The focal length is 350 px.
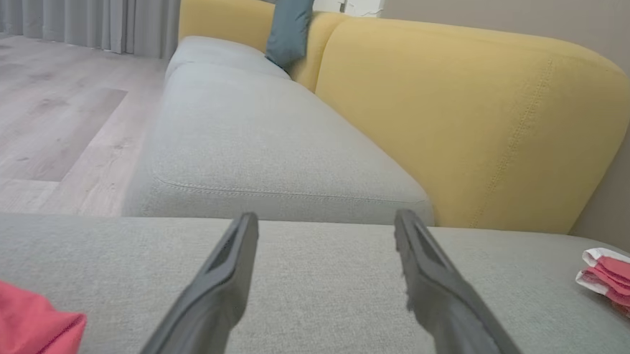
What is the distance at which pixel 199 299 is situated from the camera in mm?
73

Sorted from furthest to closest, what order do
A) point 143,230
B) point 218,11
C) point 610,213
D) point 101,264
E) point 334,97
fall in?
point 218,11, point 334,97, point 610,213, point 143,230, point 101,264

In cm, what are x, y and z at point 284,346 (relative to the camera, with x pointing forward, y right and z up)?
(23.9, -2.1, -11.8)

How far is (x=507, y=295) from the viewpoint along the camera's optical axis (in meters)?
0.347

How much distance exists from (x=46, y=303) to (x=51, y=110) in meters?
1.738

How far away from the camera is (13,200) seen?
0.925 meters

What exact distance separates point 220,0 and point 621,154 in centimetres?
250.2

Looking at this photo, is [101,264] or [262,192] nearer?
[101,264]

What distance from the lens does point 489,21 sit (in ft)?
3.575

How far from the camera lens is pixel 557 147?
0.618 metres

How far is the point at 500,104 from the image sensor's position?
0.627 m

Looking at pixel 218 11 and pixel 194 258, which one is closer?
pixel 194 258

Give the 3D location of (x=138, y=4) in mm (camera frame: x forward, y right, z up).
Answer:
(3083, -1526, 1492)

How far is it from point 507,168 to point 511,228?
0.444ft

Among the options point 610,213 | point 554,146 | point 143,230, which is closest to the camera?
point 143,230

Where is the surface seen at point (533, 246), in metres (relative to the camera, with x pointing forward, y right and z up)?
(0.495, 0.319, -0.102)

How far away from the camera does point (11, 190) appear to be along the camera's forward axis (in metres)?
0.963

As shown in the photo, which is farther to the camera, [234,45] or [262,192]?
[234,45]

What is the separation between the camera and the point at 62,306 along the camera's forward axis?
0.774 ft

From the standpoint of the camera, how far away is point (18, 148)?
3.895ft

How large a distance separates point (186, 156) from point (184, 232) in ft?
0.834

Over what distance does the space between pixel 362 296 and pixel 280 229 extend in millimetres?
129

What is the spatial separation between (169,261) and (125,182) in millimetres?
965
